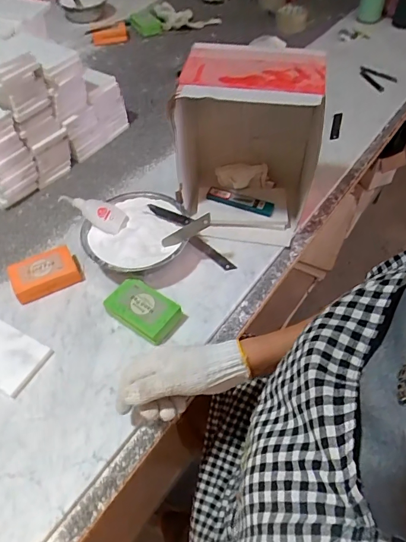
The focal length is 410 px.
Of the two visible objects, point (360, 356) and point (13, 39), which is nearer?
point (360, 356)

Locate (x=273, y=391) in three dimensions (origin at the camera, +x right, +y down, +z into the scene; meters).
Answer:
(0.055, 0.094, 0.324)

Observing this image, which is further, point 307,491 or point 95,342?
point 95,342

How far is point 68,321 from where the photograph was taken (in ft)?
1.949

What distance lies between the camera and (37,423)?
507 mm

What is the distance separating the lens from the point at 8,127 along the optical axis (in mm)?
676

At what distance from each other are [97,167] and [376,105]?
0.659 metres

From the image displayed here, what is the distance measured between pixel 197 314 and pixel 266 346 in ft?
0.504

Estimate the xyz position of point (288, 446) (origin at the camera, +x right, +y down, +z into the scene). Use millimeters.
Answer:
(55, 113, 268)

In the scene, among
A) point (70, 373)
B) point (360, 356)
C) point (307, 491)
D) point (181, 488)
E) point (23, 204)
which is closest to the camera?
point (307, 491)

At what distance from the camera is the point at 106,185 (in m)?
0.804

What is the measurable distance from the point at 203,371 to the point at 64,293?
28.4cm

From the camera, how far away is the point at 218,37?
49.90 inches

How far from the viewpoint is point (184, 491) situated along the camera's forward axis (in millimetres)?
1062

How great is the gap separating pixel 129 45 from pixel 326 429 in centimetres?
125.4

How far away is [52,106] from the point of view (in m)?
0.747

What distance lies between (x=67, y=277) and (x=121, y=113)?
0.442 m

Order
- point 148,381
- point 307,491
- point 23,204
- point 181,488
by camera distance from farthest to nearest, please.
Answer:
point 181,488 → point 23,204 → point 148,381 → point 307,491

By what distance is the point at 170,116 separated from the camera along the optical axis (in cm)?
54.8

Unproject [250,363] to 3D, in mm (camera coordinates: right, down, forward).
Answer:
(52, 101, 455)

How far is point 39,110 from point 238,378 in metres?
0.581

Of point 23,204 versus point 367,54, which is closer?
point 23,204

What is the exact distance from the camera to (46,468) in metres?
0.473
